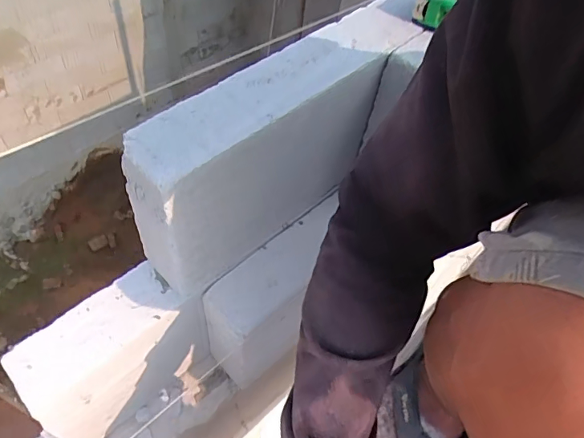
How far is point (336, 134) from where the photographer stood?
0.532m

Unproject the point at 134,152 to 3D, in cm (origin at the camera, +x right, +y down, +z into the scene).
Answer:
(-13.2, -5.6, 37.4)

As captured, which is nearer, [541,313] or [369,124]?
[541,313]

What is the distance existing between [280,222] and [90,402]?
30.4 centimetres

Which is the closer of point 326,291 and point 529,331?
point 529,331

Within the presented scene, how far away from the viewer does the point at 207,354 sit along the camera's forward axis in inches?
26.63

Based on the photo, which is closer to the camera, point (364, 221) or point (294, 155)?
point (364, 221)

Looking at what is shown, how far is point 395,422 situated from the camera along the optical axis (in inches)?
20.33

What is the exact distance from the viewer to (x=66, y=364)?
1.506 feet

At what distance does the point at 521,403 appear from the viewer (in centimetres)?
17.8

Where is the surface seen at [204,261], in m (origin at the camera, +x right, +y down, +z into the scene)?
(-0.095, 0.046, 0.491)

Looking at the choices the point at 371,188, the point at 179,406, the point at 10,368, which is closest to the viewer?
the point at 371,188

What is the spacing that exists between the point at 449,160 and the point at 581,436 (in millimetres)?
147

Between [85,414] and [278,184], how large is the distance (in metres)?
0.344

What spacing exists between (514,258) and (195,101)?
311mm

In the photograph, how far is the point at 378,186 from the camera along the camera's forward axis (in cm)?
32.7

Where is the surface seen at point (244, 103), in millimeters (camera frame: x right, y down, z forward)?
(-44, -106, 421)

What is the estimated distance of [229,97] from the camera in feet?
1.398

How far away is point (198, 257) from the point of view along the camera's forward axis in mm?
476

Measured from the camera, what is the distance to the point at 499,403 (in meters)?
0.188

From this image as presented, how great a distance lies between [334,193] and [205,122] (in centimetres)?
26.5

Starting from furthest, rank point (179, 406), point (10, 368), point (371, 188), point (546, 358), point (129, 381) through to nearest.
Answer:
point (179, 406) > point (129, 381) > point (10, 368) > point (371, 188) > point (546, 358)

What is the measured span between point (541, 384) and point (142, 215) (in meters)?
0.362
